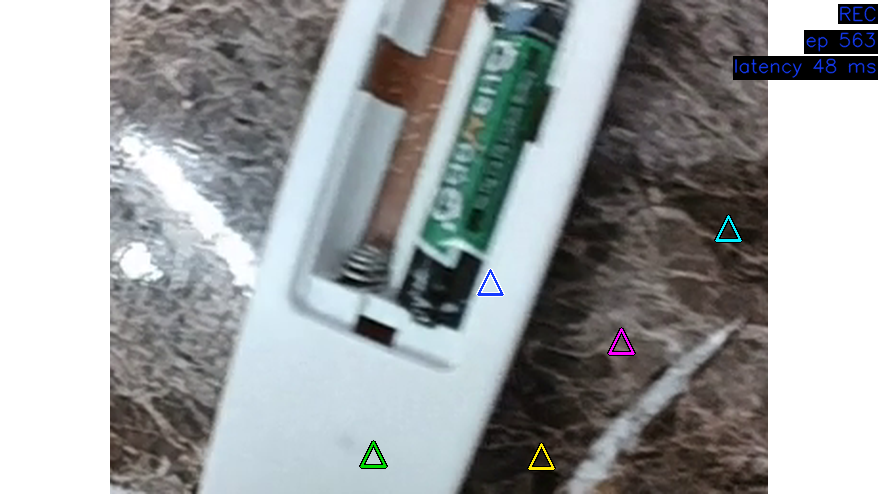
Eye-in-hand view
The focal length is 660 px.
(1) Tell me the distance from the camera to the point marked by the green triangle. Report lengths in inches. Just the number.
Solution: 3.3
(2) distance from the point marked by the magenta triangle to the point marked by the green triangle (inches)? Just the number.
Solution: 1.6
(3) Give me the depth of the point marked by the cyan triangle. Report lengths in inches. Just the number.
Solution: 3.6
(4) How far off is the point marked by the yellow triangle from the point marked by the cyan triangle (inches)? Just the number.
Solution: 1.8
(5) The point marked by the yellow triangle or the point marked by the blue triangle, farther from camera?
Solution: point marked by the yellow triangle
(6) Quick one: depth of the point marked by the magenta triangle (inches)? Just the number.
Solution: 3.8
